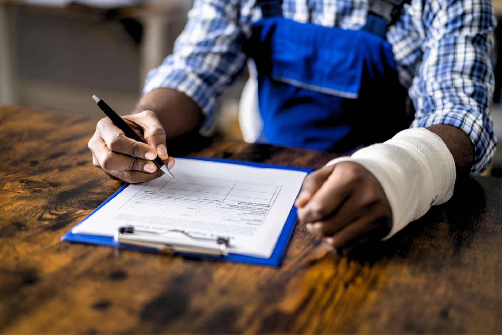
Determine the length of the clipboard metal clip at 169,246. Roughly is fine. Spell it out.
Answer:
One hundred six millimetres.
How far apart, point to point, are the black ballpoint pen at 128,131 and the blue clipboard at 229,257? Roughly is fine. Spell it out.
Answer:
Two hundred thirty-nine millimetres.
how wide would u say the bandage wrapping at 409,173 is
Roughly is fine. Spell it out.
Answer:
Ninety-six millimetres.
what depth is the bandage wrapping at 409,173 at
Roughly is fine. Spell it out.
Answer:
Six hundred seventy-nine millimetres.
